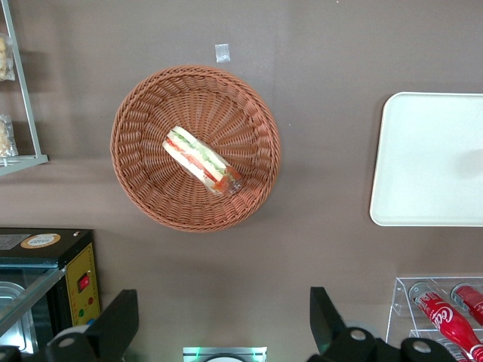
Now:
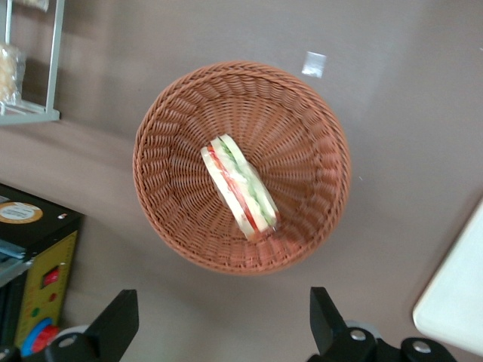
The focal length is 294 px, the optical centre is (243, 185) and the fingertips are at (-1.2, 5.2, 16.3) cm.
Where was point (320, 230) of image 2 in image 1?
[270, 172]
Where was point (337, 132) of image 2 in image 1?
[253, 95]
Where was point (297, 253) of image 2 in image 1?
[260, 195]
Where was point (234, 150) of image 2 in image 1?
[185, 135]
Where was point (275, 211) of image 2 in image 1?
[225, 165]
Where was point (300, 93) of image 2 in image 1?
[216, 76]
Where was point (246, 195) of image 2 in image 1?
[202, 161]
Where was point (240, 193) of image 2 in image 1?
[197, 162]
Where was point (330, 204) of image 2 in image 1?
[270, 149]
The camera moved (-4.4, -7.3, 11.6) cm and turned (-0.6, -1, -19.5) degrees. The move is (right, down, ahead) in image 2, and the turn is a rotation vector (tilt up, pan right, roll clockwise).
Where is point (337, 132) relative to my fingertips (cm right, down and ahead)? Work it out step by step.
Same point in image 1: (253, 95)
Lens distortion: small
Corrected for the turn = (253, 95) rotated by (0.6, 1, 19.5) degrees = (288, 101)
Shift in x = 288 - 337 = -49 px
Pixels from centre = 288 - 243 = 45 px
Depth = (focal length * move right - pixels from centre * move ahead) / shift = (294 * (-4.4) - 45 * 11.6) / (-49) = (-1293.6 - 522) / (-49) = -1815.6 / (-49) = 37.1 cm
Right of the camera = (x - centre x) * depth / focal length = (337 - 243) * 37.1 / 294 = 11.9 cm
Down from the camera = (y - centre y) * depth / focal length = (132 - 185) * 37.1 / 294 = -6.7 cm
Offset = (right, down, depth) - fingertips = (11.9, -6.7, 37.1) - (-1.2, 5.2, 16.3) = (13.1, -11.9, 20.8) cm
Would closing now pinch that exact spot? no
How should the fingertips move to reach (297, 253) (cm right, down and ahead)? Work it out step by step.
Same point in image 1: (260, 195)
Lens distortion: small
Corrected for the turn = (260, 195) rotated by (0.6, 1, 19.5) degrees = (261, 198)
Shift in y = 198 - 253 = -55 px
Pixels from centre = 198 - 185 = 13 px
Depth = (focal length * move down - pixels from centre * move ahead) / shift = (294 * (-7.3) - 13 * 11.6) / (-55) = (-2146.2 - 150.8) / (-55) = -2297 / (-55) = 41.8 cm
Right of the camera = (x - centre x) * depth / focal length = (297 - 243) * 41.8 / 294 = 7.7 cm
Down from the camera = (y - centre y) * depth / focal length = (253 - 185) * 41.8 / 294 = 9.7 cm
Offset = (right, down, depth) - fingertips = (7.7, 9.7, 41.8) - (-1.2, 5.2, 16.3) = (8.9, 4.5, 25.5) cm
Would closing now pinch that exact spot? no
